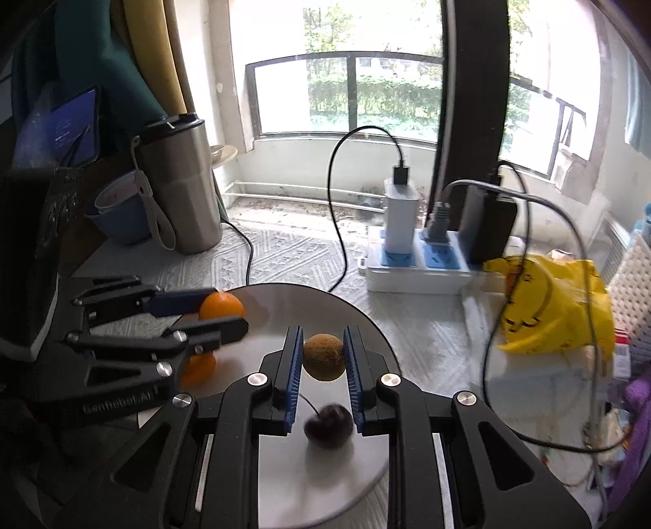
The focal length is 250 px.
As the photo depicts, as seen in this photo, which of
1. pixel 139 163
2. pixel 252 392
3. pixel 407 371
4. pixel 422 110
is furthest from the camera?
pixel 422 110

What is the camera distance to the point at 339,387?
15.3 centimetres

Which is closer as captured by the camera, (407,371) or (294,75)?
(407,371)

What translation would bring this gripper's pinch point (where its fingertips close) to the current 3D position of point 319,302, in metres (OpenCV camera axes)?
(-0.003, -0.009, 0.058)

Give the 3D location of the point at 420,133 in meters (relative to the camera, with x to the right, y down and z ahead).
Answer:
(0.670, -0.900, 1.432)

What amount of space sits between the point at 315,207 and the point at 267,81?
1040mm

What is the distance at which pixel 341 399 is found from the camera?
14.7cm

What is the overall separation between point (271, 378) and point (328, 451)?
3.26 inches

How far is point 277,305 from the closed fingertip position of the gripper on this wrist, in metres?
0.075

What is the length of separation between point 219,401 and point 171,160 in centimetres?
23.2

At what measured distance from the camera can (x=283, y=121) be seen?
1638 millimetres

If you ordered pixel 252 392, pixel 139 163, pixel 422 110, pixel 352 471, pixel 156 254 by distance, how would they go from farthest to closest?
pixel 422 110 → pixel 156 254 → pixel 139 163 → pixel 352 471 → pixel 252 392

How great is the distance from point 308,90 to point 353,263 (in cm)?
169.6

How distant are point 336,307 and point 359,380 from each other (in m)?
0.101

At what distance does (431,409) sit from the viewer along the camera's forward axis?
0.066 m

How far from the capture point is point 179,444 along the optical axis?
0.046 meters

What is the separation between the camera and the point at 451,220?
0.785 ft

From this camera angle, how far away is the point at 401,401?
0.219 feet

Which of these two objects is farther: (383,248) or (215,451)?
(383,248)

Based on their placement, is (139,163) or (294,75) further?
(294,75)

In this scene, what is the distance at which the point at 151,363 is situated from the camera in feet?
0.284

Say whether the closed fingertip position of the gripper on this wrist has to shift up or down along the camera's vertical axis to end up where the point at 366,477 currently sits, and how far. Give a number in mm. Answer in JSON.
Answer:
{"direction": "down", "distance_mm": 71}

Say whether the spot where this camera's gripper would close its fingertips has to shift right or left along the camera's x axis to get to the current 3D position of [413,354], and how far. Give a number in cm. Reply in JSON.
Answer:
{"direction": "right", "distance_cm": 6.8}

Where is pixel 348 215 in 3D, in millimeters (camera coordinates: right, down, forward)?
(177, -341, 1674)

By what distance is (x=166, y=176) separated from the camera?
0.209 m

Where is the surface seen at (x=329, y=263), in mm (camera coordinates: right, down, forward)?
(8, -2, 260)

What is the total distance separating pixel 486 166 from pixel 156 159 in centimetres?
35.1
